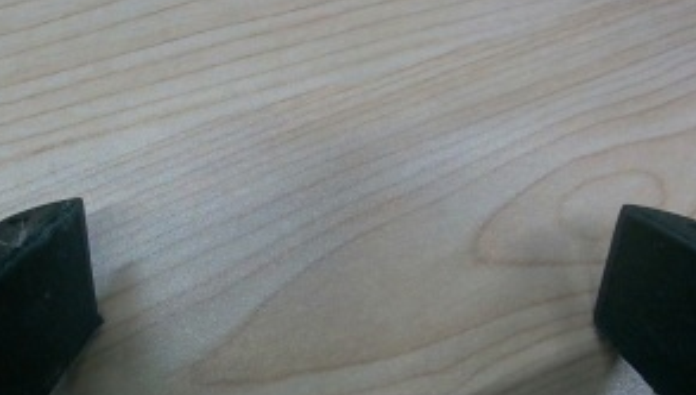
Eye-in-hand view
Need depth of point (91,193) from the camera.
Close to 4.0 inches.
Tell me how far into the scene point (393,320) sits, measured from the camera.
Maybe 3.8 inches.
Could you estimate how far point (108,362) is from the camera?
It's about 3.4 inches away.
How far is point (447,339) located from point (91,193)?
Estimated: 3.0 inches.
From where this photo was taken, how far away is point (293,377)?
That's 3.5 inches.
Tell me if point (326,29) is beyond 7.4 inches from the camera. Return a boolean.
false
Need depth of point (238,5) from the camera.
Maybe 5.0 inches.
